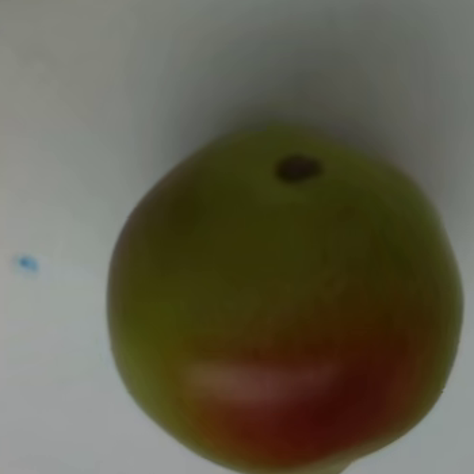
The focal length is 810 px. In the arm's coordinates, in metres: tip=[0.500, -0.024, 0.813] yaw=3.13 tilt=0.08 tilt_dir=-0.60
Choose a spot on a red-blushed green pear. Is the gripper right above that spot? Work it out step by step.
Red-blushed green pear: at (286, 291)
Where the gripper would land: (300, 367)
Gap right in the image: about -0.002 m
Gap up in the image: about 0.010 m
Image right, in the arm's axes = (cos(yaw), sin(yaw)) = (cos(3.13), sin(3.13)) = (-1.000, 0.012)
Image up, in the arm's axes = (-sin(yaw), cos(yaw)) = (-0.012, -1.000)
Move = gap right * image right + gap up * image up = -0.002 * (-1.000, 0.012) + 0.010 * (-0.012, -1.000) = (0.002, -0.010) m
New position = tip + move = (0.500, -0.024) + (0.002, -0.010) = (0.502, -0.034) m
Length of the move = sqrt(0.002^2 + (-0.010)^2) = 0.010 m
Lined up (within 0.02 m)? 0.010 < 0.02, so yes
